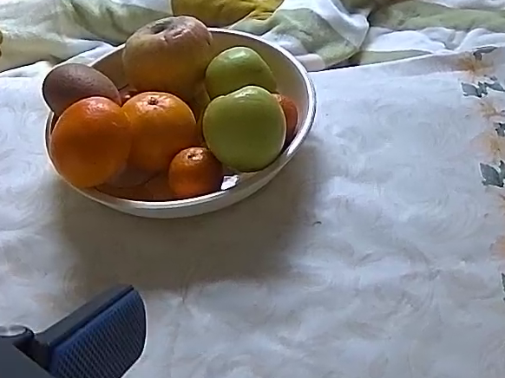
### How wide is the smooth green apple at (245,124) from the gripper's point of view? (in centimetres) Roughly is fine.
About 5 centimetres

